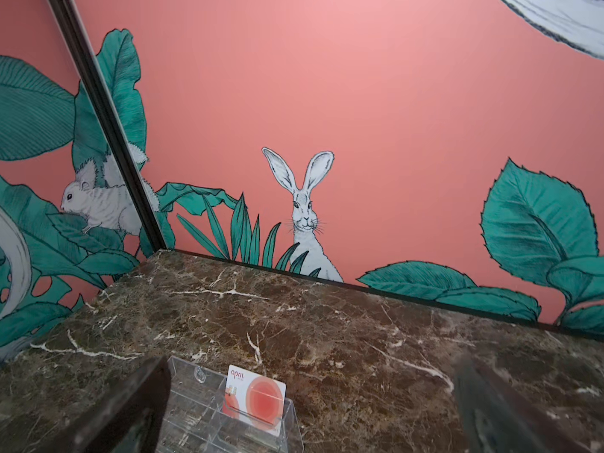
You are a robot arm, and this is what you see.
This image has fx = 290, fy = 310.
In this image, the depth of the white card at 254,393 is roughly 362 millimetres.
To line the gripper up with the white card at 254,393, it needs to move 67 millimetres left.
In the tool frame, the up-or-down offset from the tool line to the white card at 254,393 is 270 millimetres down.
